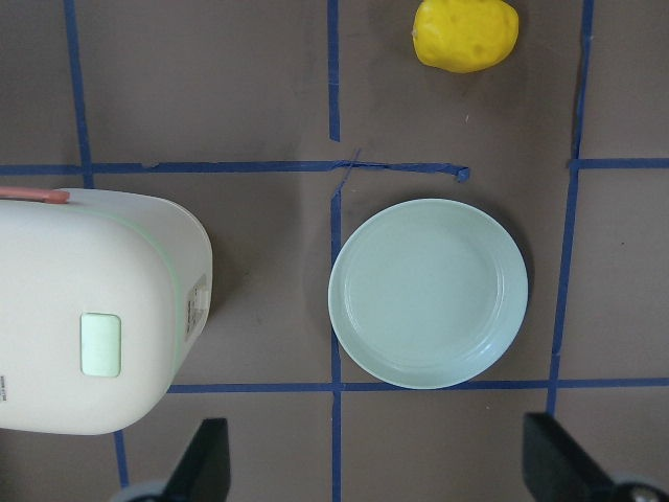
[request] Is the gap between the fingertips and the button near (100, 328) smaller than 60 centimetres? (Y/N)
[reply] Y
